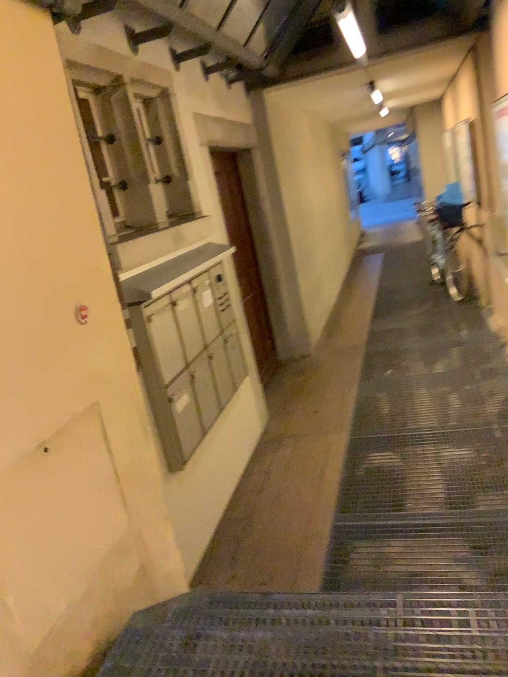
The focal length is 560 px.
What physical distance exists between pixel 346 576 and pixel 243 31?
10.4 ft

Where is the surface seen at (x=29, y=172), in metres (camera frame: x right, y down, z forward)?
(-0.69, -0.49, 1.73)

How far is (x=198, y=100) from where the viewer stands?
3803mm

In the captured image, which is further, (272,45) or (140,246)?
(272,45)

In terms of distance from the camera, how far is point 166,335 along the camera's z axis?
2.70m

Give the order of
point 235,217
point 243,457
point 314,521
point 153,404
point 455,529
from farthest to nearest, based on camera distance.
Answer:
point 235,217
point 243,457
point 314,521
point 455,529
point 153,404

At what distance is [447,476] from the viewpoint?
3178mm

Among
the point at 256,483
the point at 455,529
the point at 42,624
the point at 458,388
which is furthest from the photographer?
the point at 458,388

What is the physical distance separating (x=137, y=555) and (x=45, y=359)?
0.91 m

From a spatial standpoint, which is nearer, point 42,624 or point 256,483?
point 42,624

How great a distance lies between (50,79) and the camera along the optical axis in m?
1.87

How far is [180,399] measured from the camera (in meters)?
2.79

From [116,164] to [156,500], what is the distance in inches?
67.3

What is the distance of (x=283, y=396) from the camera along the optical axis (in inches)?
186

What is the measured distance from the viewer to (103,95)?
113 inches

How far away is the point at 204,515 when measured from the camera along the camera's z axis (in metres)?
2.90

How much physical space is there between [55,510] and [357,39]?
3.33 m

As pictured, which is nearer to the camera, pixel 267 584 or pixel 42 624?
pixel 42 624

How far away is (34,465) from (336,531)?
1.77m

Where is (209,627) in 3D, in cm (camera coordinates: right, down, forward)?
(-14, 95, 179)

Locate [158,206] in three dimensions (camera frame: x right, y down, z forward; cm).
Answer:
(-52, -70, 313)

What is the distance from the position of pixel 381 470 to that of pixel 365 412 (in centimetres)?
88

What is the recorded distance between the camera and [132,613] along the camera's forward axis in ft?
6.68
